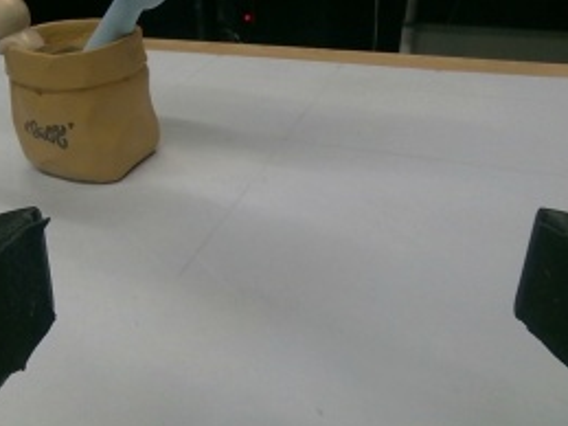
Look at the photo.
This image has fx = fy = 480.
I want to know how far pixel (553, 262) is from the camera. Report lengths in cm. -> Approximately 8.7 centimetres.
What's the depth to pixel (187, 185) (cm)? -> Approximately 26.7 centimetres.
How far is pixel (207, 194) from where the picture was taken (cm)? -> Approximately 25.8 centimetres.
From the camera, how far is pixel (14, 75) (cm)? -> Approximately 24.2 centimetres.
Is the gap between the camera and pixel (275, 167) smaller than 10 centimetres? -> Nope.
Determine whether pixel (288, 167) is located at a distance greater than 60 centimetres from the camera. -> Nope.
